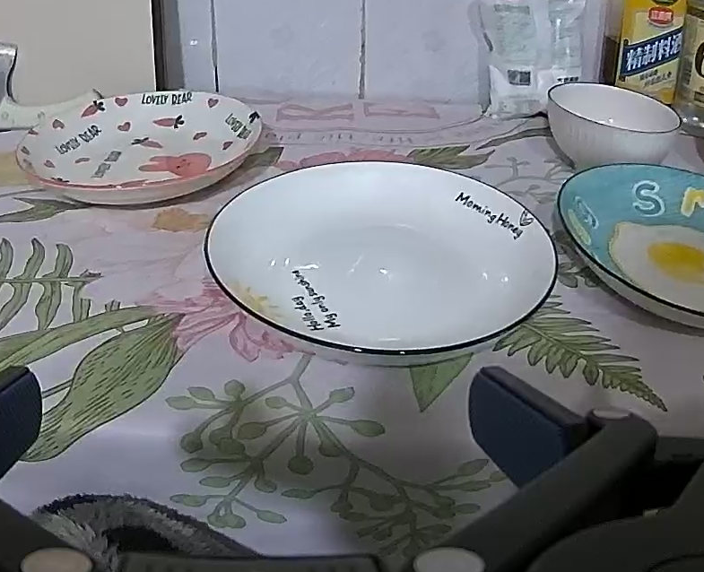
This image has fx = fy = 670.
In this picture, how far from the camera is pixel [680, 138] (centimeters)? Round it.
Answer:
Its depth is about 63cm.
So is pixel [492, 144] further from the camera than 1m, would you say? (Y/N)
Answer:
N
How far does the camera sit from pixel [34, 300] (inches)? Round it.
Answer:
It's roughly 15in from the lens.
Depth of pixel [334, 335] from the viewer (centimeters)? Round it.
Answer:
Depth: 35cm.
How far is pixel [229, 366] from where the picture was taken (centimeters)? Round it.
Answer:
34cm from the camera.
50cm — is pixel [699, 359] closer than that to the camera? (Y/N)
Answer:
Y
